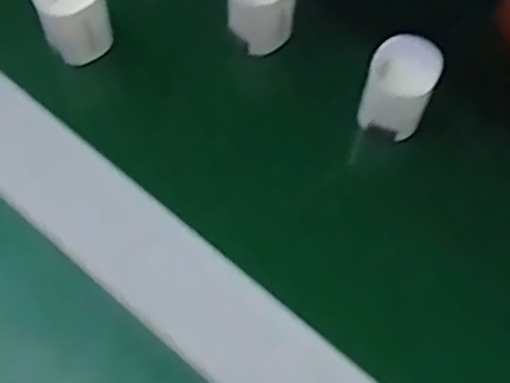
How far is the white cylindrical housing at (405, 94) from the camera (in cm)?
32.3
